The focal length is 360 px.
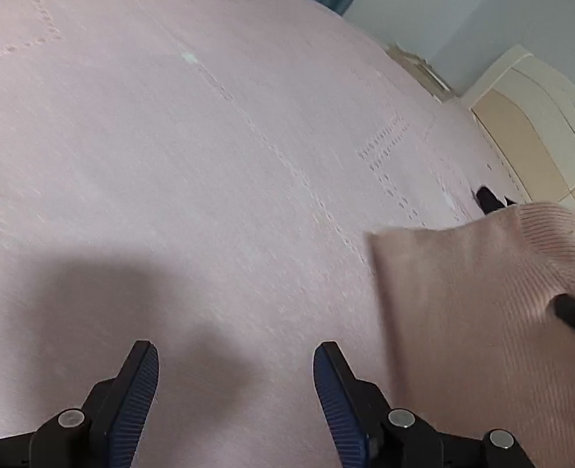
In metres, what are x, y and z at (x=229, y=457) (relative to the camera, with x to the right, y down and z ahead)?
(-0.032, 0.139, 0.191)

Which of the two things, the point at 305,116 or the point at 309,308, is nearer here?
the point at 309,308

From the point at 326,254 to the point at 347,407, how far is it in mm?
275

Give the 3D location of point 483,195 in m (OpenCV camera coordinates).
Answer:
(0.489, -0.100, 0.790)

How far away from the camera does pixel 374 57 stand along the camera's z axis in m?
1.151

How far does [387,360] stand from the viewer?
31.5 centimetres

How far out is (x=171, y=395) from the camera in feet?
0.647

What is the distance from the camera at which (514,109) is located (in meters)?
1.476

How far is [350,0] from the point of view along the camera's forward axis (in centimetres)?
180.7

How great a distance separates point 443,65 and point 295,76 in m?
2.020

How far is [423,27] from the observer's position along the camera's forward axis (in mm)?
2003

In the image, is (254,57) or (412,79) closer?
(254,57)

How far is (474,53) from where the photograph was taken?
184.7 cm

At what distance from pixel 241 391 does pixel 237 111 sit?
33.9 centimetres

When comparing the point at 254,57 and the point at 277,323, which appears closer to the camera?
the point at 277,323

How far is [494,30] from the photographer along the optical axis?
1.701 meters

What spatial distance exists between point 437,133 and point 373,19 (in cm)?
147.3
